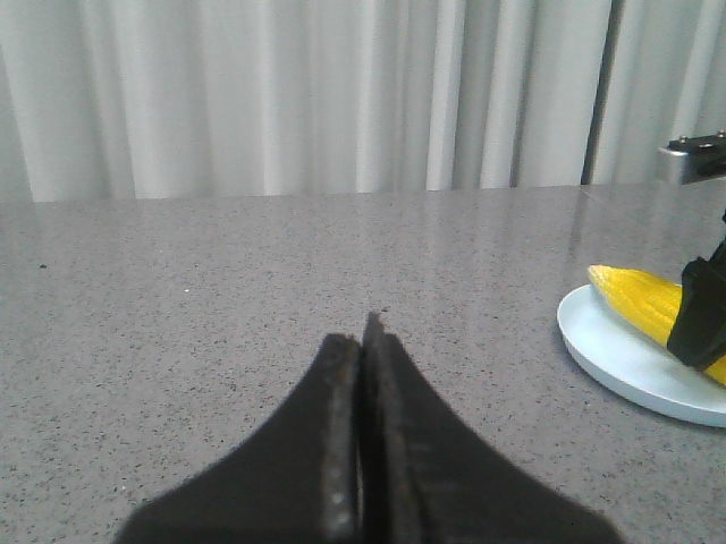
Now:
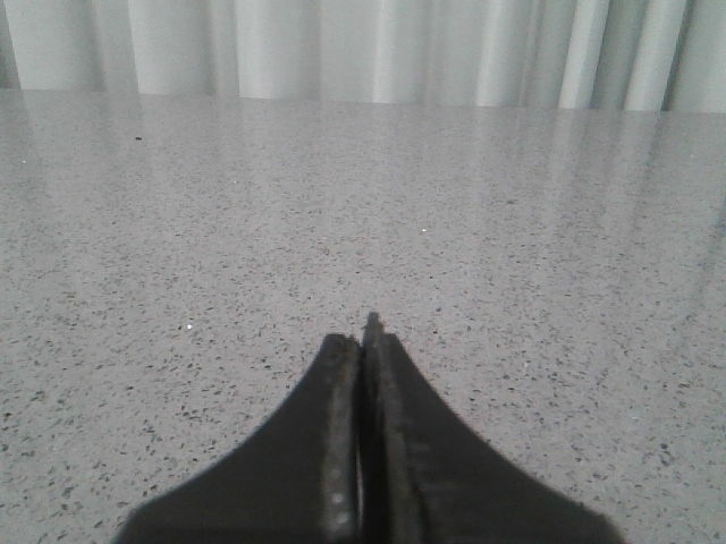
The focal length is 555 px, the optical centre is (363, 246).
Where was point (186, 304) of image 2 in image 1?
[115, 464]
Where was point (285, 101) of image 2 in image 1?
[182, 200]
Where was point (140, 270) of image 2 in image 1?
[68, 431]
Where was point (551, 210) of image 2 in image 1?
[415, 317]
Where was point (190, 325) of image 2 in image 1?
[121, 487]
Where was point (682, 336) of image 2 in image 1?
[501, 438]
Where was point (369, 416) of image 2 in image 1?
on the gripper
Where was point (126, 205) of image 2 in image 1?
[44, 355]
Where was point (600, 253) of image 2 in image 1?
[449, 361]
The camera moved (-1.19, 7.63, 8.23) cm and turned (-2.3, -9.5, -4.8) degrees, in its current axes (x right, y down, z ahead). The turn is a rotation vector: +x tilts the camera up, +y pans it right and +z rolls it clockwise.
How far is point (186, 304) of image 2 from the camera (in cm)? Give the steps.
In image 1: (115, 464)
Lens distortion: small
Without the rotation = (115, 464) rotated by (2.3, 9.5, 4.8) degrees = (206, 411)
Parallax in y = 411 - 304 = 107 px
Pixels from centre = 411 - 246 = 165 px
Depth = (focal length * move down - pixels from centre * move ahead) / parallax = (555 * 7.63 - 165 * 8.23) / 107 = (4234.65 - 1357.95) / 107 = 2876.7 / 107 = 26.9 cm
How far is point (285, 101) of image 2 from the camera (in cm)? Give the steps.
In image 1: (182, 200)
Lens distortion: small
Without the rotation = (182, 200) rotated by (2.3, 9.5, 4.8) degrees = (284, 169)
Parallax in y = 169 - 101 = 68 px
Pixels from centre = 169 - 246 = -77 px
Depth = (focal length * move down - pixels from centre * move ahead) / parallax = (555 * 7.63 - (-77) * 8.23) / 68 = (4234.65 - (-633.71)) / 68 = 4868.36 / 68 = 71.6 cm
